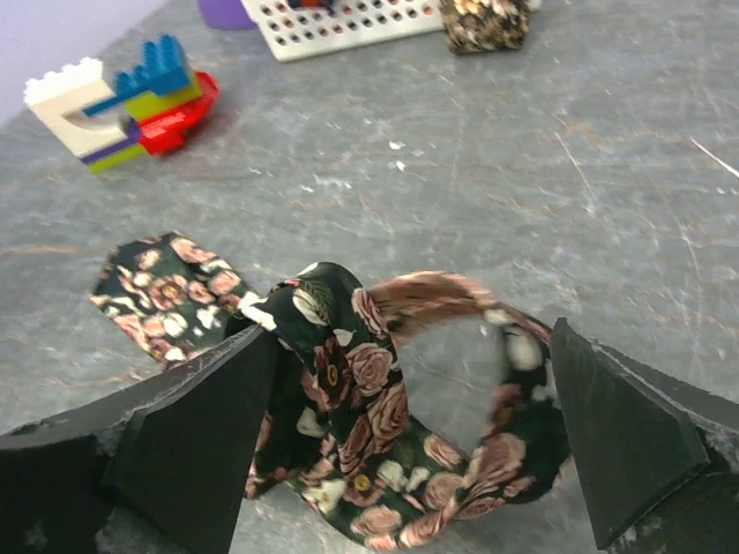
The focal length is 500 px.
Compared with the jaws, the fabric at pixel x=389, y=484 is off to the left.
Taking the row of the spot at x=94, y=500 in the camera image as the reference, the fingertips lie above it.
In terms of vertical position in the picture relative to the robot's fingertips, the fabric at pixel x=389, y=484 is further down.
